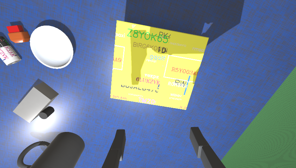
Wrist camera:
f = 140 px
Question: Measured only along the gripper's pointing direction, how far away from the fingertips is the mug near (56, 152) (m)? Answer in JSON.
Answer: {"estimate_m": 0.117}

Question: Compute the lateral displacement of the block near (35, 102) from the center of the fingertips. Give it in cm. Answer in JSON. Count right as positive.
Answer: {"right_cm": -24.9}

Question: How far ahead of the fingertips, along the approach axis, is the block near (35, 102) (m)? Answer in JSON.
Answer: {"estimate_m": 0.151}

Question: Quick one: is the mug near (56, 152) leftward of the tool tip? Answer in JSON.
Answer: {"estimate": true}

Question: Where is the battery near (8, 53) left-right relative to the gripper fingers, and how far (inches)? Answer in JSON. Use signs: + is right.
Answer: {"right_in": -11.0}

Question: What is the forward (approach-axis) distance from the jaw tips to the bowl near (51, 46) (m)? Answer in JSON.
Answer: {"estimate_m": 0.175}

